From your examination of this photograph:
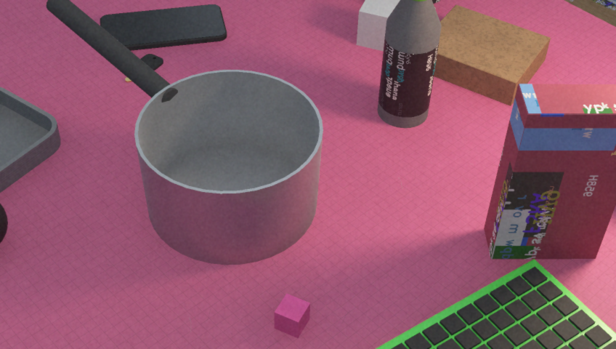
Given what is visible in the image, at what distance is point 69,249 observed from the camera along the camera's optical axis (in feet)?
2.72

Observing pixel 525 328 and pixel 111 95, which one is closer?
pixel 525 328

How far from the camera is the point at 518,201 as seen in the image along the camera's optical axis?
78.1 cm

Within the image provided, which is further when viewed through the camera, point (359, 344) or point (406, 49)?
point (406, 49)

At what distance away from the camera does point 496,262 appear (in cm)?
83.3

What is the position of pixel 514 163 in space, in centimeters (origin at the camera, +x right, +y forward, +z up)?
(17.2, 75.1, 0.9)

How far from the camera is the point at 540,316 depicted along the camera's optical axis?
769 mm

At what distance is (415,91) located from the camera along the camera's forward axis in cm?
93.2

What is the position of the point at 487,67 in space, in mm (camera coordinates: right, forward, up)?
(197, 990, 117)

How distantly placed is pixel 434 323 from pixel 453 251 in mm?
99

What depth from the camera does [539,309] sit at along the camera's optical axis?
2.549ft

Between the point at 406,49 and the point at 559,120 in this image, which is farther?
the point at 406,49

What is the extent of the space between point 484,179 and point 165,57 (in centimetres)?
39.5

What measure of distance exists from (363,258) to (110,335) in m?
0.24

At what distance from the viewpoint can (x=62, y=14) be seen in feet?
2.95

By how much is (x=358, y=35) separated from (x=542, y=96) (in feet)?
1.22

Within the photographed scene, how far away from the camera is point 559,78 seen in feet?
3.40

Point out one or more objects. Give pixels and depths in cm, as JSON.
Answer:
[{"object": "box", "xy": [487, 54], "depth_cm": 100.9}]
